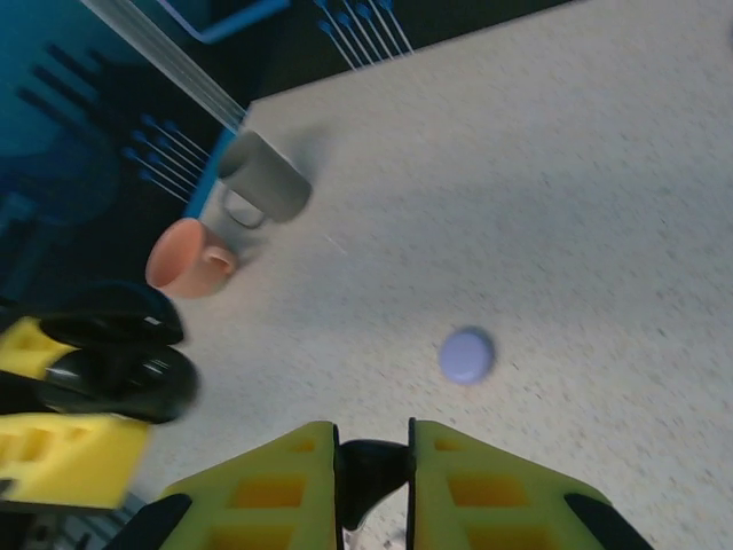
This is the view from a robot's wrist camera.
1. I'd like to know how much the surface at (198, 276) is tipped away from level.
~80°
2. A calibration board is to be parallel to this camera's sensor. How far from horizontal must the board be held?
~43°
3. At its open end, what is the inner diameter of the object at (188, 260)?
~0.110 m
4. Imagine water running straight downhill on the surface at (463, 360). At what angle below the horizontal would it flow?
~2°
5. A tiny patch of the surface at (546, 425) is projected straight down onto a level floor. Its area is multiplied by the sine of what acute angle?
~90°
